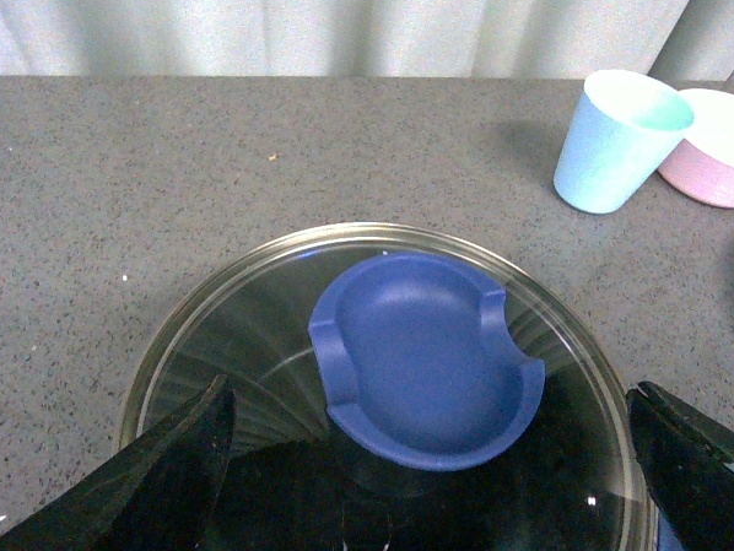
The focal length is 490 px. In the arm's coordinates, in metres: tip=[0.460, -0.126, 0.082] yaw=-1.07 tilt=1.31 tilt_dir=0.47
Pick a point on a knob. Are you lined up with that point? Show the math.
Knob: at (420, 358)
Going straight down, the gripper lands at: (411, 429)
Offset right in the picture: about 0.003 m
Offset up in the picture: about 0.020 m
Picture right, in the arm's axes = (cos(yaw), sin(yaw)) = (cos(-1.07), sin(-1.07)) = (0.480, -0.877)
Picture up, in the arm's axes = (-sin(yaw), cos(yaw)) = (0.877, 0.480)
Move = offset right * picture right + offset up * picture up = 0.003 * (0.480, -0.877) + 0.020 * (0.877, 0.480) = (0.019, 0.007) m
Goal = tip + move = (0.460, -0.126) + (0.019, 0.007) = (0.479, -0.119) m
Length of the move = sqrt(0.019^2 + 0.007^2) = 0.02025 m
Lined up (within 0.02 m)? 0.02025 >= 0.02, so no
